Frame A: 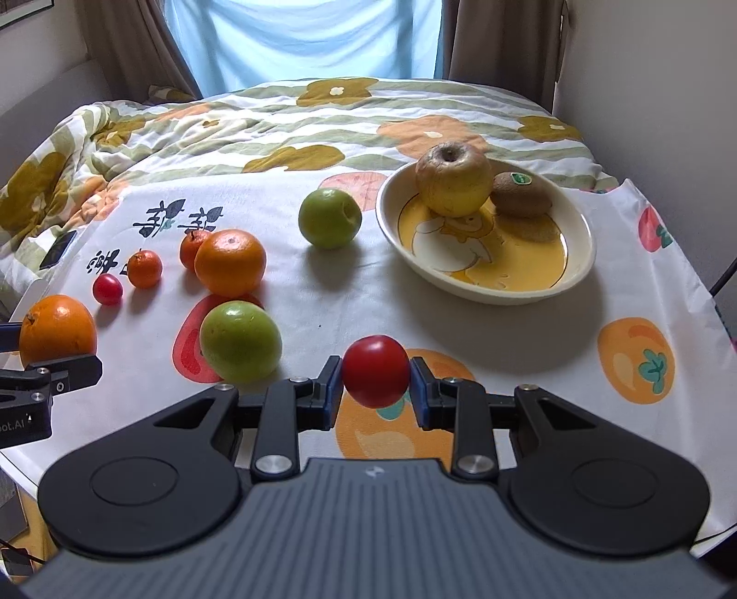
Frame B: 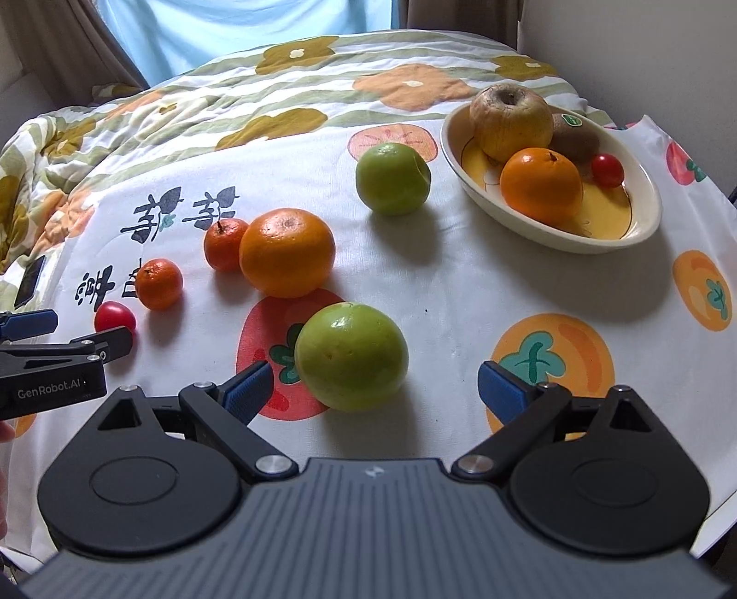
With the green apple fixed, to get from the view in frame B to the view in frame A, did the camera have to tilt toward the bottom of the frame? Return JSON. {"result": "yes"}
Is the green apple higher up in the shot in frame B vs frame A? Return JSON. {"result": "no"}
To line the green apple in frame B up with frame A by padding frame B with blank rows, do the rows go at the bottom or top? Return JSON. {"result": "bottom"}
